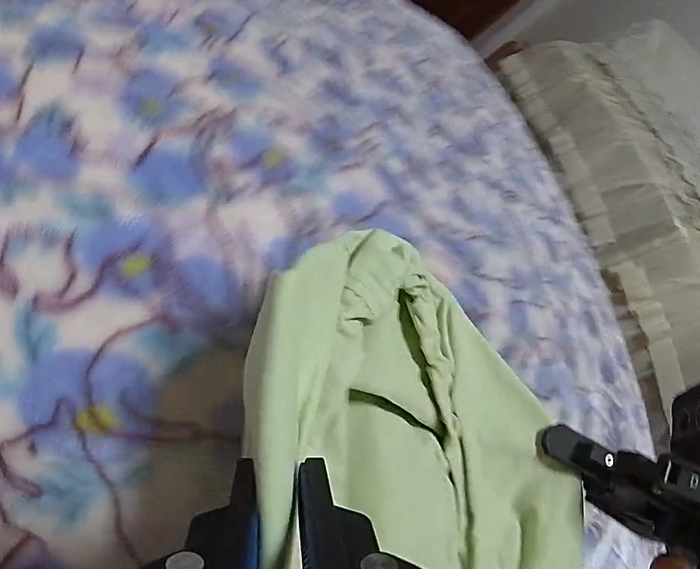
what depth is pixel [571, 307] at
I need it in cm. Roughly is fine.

The depth is 54 cm.

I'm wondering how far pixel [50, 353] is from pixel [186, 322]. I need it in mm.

Approximately 61 mm.

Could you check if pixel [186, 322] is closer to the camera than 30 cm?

Yes

